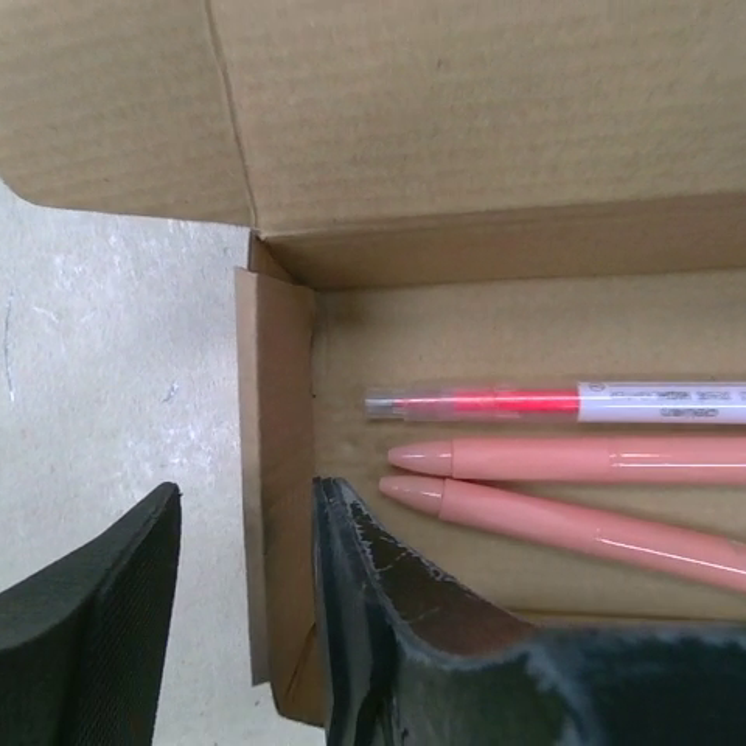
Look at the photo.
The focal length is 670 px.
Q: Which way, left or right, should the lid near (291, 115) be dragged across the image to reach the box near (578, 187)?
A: Right.
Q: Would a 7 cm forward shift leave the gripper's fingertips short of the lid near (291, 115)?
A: No.
